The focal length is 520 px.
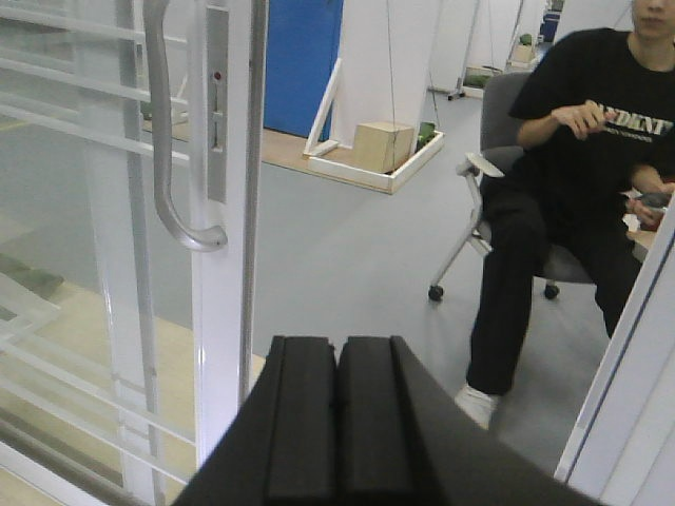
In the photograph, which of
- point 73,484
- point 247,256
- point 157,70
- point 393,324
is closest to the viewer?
point 157,70

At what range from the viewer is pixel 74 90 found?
68.2 centimetres

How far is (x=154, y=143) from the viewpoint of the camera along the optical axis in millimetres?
549

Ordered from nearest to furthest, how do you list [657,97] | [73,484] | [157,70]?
1. [157,70]
2. [73,484]
3. [657,97]

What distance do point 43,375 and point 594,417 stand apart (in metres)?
0.95

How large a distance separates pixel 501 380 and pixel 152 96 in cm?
117.8

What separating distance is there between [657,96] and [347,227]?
1.46 metres

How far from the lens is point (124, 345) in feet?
2.76

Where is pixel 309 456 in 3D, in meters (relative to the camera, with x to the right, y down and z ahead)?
(-0.004, 0.034, 0.079)

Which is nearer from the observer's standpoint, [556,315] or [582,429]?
[582,429]

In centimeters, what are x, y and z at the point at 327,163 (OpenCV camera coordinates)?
(-3.5, -41.3, 305.9)

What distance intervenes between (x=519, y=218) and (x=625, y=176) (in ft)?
0.97

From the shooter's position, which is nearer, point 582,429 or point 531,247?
point 582,429

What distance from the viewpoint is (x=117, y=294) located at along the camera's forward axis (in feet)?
2.64

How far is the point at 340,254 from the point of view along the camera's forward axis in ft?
7.33

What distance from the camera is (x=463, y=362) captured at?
1667 millimetres

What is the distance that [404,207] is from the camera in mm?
2755

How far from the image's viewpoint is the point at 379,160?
2932 mm

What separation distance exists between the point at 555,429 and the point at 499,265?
0.52m

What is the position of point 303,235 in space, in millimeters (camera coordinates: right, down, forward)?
(-138, 8, 2366)

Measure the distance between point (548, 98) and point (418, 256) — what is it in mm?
1072

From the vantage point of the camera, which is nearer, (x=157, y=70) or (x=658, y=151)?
(x=157, y=70)

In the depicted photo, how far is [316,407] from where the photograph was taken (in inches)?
3.67
